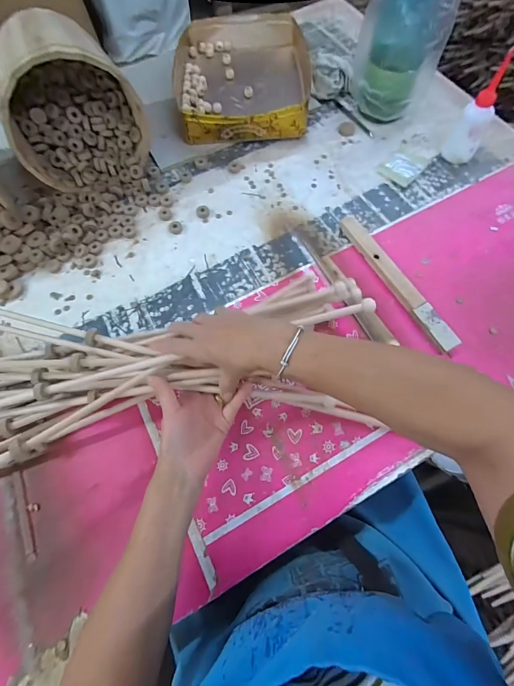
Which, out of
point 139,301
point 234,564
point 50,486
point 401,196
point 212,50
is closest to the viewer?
point 234,564

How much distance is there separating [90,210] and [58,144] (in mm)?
126

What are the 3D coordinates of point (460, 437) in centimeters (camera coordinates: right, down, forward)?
(14.8, 6.9, 23.2)

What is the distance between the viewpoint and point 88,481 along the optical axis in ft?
1.461

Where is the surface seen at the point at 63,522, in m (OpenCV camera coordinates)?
(-0.254, 0.236, 0.429)

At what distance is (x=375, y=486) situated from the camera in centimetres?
42.9

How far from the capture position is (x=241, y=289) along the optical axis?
560 millimetres

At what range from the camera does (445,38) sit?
0.569 m

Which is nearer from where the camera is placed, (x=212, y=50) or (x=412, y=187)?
(x=412, y=187)

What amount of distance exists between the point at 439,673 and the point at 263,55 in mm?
1093

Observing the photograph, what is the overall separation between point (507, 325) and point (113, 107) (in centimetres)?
80.1

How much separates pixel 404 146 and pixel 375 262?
1.024 feet

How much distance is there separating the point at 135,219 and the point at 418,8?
0.598 metres

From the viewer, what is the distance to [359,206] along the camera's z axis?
61.8 cm

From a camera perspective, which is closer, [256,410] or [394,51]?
[256,410]

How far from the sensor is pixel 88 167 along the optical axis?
61.8cm

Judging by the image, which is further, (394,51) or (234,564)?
(394,51)

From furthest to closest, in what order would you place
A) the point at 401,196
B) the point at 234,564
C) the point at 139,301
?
the point at 401,196
the point at 139,301
the point at 234,564

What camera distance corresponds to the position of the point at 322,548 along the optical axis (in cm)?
43.9

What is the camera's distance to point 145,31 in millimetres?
1700

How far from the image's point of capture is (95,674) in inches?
11.01

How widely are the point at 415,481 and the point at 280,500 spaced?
0.669ft

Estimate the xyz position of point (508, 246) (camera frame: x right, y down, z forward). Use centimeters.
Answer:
(44.7, -17.2, 56.2)
